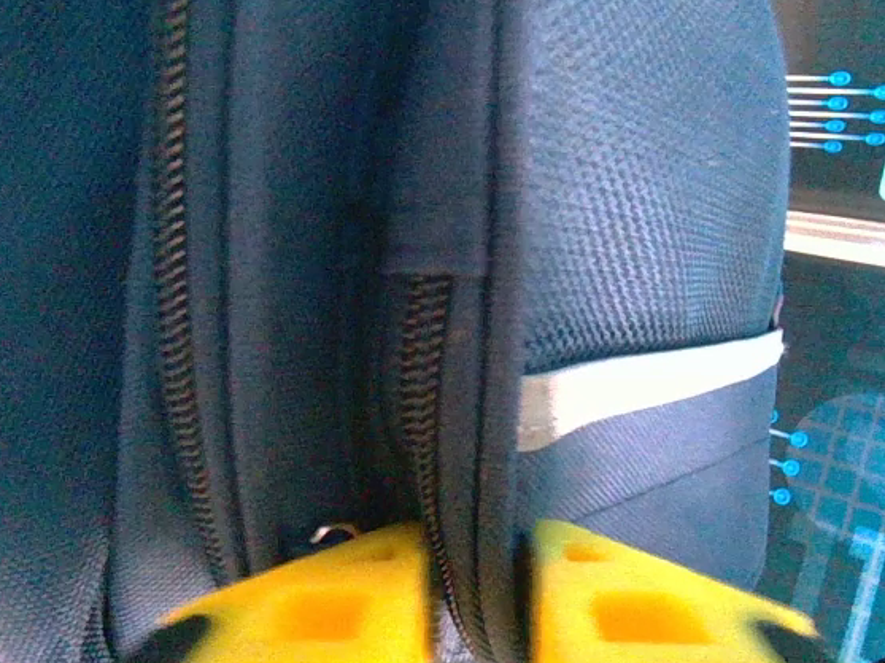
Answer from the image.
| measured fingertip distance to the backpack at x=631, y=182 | 6.3cm |
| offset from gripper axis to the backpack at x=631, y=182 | right: 2.4cm and up: 4.8cm |
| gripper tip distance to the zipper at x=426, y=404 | 2.6cm |
